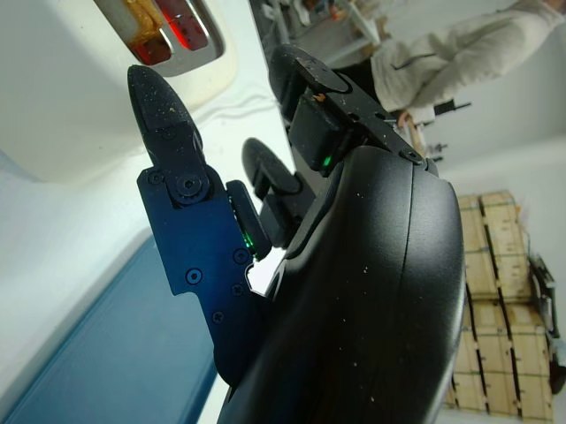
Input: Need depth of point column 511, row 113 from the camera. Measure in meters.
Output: roughly 2.542 m
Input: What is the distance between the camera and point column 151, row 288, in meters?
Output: roughly 0.271 m
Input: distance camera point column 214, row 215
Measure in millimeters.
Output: roughly 77 mm
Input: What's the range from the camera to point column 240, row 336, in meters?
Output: roughly 0.068 m
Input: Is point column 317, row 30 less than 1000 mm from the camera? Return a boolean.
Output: false
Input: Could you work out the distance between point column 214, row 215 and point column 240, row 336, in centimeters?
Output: roughly 3.3 cm
